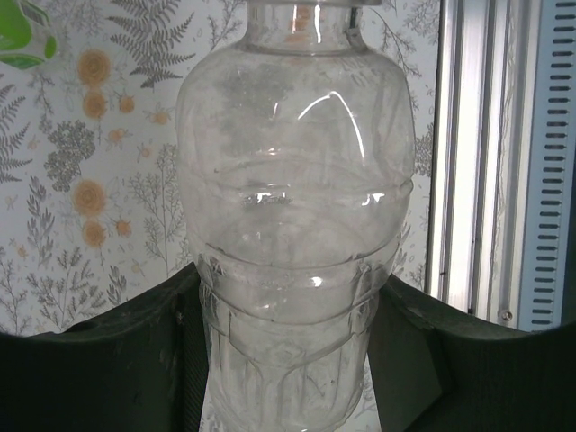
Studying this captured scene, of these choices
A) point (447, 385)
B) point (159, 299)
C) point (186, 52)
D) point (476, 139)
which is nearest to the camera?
point (447, 385)

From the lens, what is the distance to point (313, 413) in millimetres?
113

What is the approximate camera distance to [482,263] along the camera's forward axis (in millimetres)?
359

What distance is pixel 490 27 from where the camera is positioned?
34.2cm

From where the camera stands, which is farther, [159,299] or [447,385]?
[159,299]

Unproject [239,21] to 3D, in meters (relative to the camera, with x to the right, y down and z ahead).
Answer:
(-0.047, -0.207, 0.370)

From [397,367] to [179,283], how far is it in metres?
0.07

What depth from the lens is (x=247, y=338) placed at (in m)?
0.10

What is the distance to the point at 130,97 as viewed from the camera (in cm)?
39.1

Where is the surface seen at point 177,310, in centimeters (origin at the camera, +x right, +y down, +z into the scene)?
(-2.8, 2.5, 9.2)

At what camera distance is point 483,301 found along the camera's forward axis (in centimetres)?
36.2

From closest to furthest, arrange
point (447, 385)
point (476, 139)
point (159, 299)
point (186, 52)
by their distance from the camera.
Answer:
point (447, 385) → point (159, 299) → point (476, 139) → point (186, 52)

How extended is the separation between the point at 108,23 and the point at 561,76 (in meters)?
0.47

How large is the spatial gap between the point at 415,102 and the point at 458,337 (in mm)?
338

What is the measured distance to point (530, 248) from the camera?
0.35 metres

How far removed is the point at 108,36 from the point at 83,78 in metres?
0.06

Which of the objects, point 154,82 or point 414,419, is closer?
point 414,419

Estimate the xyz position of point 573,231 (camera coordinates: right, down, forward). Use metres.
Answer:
(0.287, 0.015, 0.346)

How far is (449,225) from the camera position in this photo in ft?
1.18

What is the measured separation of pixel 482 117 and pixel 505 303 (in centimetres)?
19.1

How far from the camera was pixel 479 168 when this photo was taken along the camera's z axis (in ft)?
1.16

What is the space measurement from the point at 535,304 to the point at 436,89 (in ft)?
0.79

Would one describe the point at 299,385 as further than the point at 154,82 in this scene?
No
